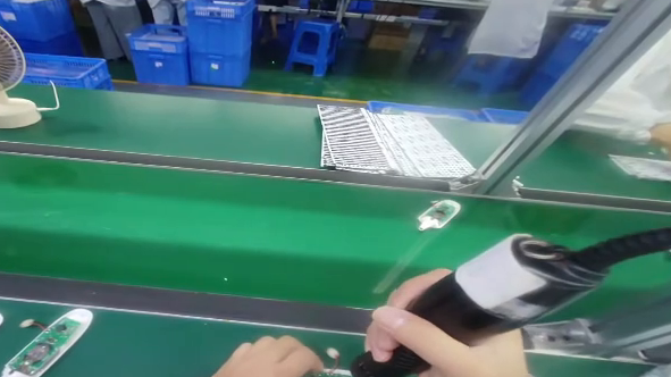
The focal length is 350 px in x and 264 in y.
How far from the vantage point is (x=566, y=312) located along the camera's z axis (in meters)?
0.41

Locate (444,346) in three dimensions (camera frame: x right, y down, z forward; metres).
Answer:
(0.056, 0.108, 0.181)

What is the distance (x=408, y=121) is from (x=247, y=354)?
31.64 inches

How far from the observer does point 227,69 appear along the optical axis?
2.92 m

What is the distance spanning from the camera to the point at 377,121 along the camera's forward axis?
89.8 cm

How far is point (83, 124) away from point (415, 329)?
2.805ft

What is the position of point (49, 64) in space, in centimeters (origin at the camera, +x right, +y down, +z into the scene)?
(-165.7, -96.8, 194.3)

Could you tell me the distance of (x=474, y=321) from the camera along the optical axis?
187 millimetres

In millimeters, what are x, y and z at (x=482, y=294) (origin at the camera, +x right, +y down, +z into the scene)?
(64, 64, 167)

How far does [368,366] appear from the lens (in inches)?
9.37

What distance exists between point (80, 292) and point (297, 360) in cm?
25.8

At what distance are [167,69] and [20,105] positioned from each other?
2.42 meters

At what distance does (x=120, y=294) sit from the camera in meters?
0.33

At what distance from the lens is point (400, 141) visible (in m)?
0.82

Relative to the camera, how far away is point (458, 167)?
29.48 inches

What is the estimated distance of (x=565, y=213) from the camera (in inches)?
54.86
